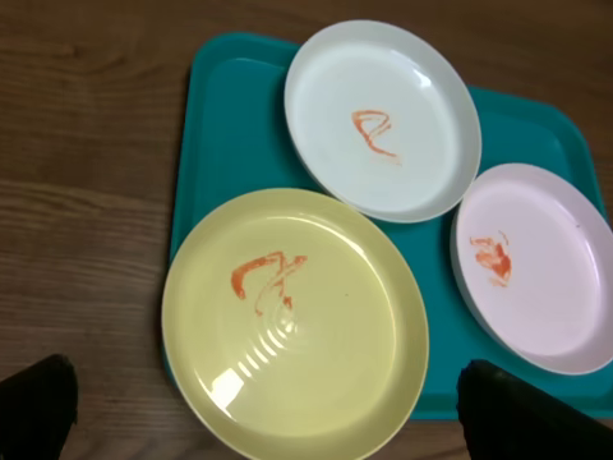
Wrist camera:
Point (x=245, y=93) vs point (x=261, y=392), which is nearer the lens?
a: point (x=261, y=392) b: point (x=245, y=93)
a

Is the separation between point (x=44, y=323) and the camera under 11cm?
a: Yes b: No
b

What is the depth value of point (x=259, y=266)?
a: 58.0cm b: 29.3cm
b

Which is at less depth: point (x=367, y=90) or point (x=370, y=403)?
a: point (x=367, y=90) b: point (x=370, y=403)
b

